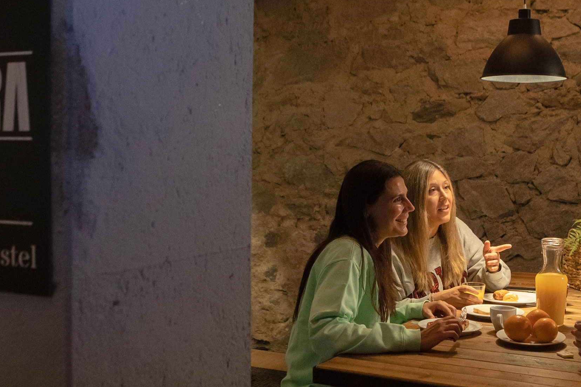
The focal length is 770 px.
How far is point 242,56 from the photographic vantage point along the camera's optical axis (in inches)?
44.6

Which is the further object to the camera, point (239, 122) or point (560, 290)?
point (560, 290)

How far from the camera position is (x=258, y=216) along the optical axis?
14.9 feet

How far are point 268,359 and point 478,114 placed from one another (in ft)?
5.85

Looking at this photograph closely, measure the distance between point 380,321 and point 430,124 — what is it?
2.02m

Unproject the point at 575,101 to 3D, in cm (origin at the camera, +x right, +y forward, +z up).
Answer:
(140, 369, 45)

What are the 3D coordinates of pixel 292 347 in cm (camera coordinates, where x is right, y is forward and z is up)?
(1, 214, -42)

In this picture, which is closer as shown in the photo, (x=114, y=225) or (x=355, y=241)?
(x=114, y=225)

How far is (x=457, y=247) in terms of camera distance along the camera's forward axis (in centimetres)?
300

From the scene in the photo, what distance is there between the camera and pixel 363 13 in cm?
419

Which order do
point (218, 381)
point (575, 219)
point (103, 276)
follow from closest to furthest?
point (103, 276) < point (218, 381) < point (575, 219)

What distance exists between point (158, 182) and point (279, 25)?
360 cm

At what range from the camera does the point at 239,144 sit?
3.69 feet

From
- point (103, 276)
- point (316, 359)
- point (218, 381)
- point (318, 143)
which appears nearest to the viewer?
point (103, 276)

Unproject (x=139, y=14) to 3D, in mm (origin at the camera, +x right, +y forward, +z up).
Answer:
(-181, 926, 215)

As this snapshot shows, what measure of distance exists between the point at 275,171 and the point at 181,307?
3.47 metres

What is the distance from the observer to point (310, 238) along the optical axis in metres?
4.39

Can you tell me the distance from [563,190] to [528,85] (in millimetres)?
553

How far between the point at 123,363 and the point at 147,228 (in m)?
0.16

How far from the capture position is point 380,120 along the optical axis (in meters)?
4.17

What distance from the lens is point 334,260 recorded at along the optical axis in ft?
6.75

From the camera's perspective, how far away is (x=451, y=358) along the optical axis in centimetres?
188

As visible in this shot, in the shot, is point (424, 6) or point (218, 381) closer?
point (218, 381)
